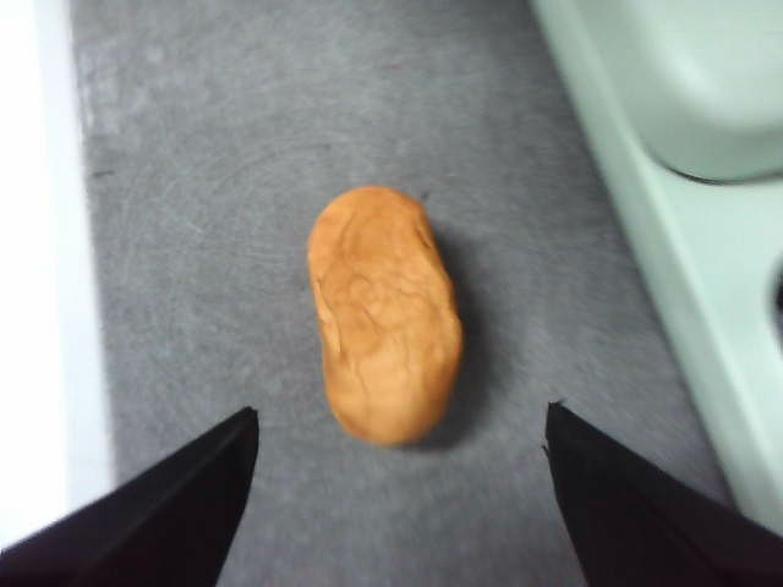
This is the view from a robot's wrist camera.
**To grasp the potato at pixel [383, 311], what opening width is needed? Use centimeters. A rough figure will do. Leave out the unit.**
5

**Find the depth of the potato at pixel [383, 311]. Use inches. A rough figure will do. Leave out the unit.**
7

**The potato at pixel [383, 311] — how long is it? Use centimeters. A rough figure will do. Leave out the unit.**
9

